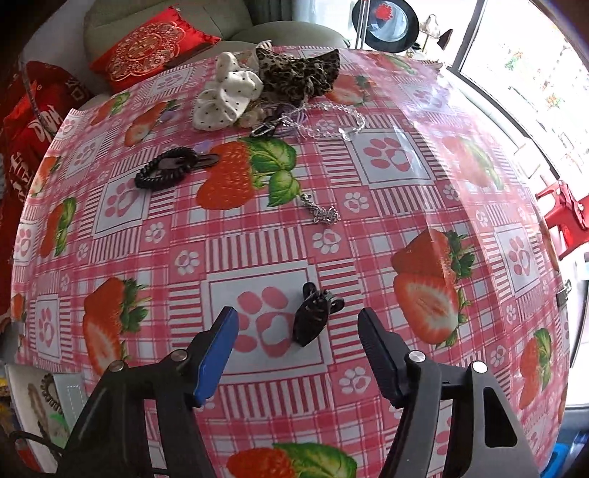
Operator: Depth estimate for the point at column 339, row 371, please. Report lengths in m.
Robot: 0.118 metres
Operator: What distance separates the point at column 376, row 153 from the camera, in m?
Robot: 0.186 metres
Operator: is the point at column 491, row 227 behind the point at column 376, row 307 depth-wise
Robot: yes
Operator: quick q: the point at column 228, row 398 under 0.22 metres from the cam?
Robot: yes
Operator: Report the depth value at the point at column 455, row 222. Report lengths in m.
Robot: 0.158 metres
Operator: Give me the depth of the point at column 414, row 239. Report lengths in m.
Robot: 0.152 metres
